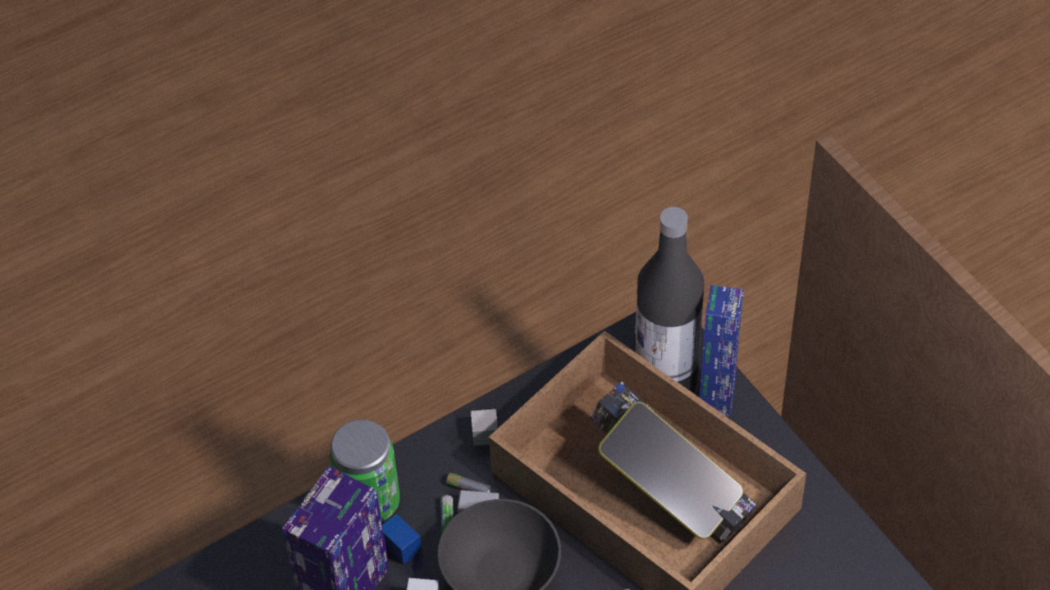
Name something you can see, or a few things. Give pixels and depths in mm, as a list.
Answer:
- block (401, 539): 2365 mm
- jar (367, 460): 2324 mm

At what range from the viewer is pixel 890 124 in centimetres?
400.7

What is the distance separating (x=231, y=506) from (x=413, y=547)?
3.984 ft

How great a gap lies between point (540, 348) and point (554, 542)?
4.501 ft

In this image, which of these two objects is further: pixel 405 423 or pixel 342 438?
pixel 405 423

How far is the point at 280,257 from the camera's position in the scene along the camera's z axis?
12.629ft

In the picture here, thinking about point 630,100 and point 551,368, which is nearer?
point 551,368

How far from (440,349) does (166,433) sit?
497 millimetres

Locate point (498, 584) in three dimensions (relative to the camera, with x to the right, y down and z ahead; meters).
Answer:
(-0.030, 0.326, 2.360)

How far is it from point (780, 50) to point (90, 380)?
4.856 ft

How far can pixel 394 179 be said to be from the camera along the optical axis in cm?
395.5

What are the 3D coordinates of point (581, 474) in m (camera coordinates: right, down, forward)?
(0.065, 0.209, 2.446)

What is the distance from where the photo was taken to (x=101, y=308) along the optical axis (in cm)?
378.9

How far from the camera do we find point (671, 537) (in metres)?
2.393

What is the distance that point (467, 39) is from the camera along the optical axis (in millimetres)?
4171

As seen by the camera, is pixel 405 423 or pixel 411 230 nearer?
pixel 405 423

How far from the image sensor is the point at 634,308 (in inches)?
147.94

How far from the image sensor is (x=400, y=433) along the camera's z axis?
3609 millimetres
